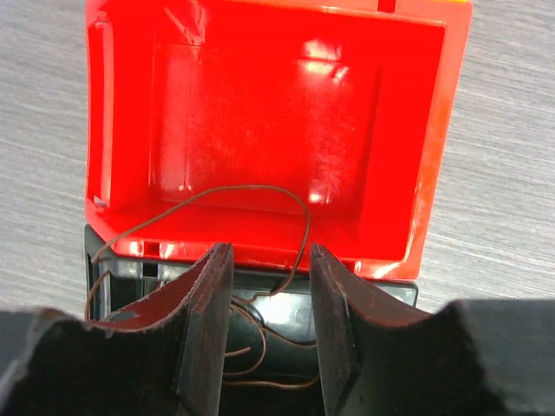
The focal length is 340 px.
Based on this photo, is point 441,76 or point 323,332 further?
point 441,76

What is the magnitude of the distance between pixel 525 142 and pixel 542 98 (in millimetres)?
29

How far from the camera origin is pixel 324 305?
0.309ft

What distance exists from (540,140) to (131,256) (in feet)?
0.84

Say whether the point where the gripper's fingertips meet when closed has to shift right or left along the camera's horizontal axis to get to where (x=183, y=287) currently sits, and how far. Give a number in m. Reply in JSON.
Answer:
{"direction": "left", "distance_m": 0.023}

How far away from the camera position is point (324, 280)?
0.10 m

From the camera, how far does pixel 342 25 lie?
0.490 ft

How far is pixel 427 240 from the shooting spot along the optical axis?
233 millimetres

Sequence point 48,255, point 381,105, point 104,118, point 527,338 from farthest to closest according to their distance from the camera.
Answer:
point 48,255 > point 381,105 > point 104,118 > point 527,338

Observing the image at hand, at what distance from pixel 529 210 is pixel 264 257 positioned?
19.2cm

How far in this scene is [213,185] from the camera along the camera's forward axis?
0.733ft

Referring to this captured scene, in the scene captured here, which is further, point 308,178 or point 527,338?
point 308,178

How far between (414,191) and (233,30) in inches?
4.90

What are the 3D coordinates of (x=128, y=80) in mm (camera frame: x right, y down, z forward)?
(-82, -71, 184)

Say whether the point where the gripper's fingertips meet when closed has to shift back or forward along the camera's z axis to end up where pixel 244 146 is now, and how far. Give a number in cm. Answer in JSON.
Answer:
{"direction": "forward", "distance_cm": 7.0}

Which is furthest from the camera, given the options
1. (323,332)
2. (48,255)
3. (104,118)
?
(48,255)

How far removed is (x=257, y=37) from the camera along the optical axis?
18.7cm

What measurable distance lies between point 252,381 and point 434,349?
0.23 meters

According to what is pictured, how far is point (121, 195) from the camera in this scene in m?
0.19

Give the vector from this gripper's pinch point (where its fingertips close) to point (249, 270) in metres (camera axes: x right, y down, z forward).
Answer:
(-0.010, 0.010, 0.007)

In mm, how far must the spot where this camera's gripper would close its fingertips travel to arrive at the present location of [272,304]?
100

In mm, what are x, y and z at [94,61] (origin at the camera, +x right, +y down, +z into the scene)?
(-95, -77, 174)

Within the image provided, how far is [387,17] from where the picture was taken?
0.14 m

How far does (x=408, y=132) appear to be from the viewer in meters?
0.16

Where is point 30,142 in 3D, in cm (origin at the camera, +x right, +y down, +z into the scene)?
(-16.1, -4.4, 21.9)

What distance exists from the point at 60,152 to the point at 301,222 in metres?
0.16

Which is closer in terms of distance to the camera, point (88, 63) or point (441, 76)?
point (441, 76)
